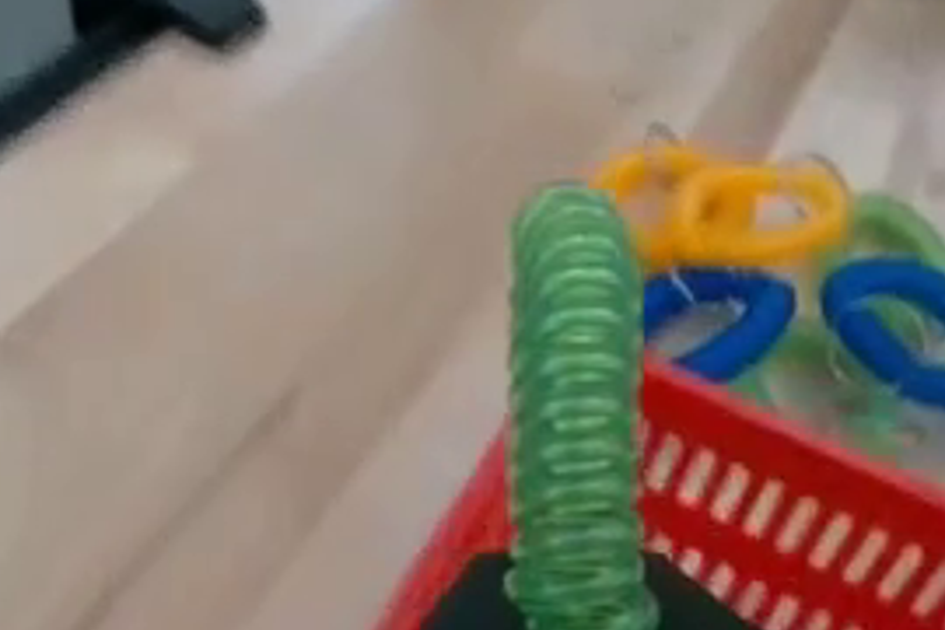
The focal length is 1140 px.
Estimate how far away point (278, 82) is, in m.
0.342
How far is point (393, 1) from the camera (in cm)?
38.1
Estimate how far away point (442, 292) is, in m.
0.295
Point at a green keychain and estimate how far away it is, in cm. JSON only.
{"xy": [575, 435], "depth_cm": 8.2}
